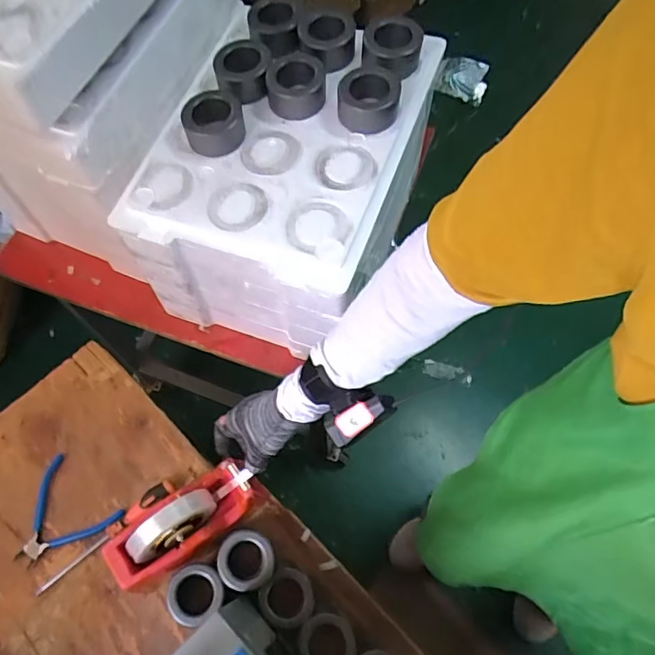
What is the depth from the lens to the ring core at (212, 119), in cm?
57.2
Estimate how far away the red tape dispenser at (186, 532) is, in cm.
62.8
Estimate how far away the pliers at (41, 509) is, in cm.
70.1
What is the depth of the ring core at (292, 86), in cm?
59.1
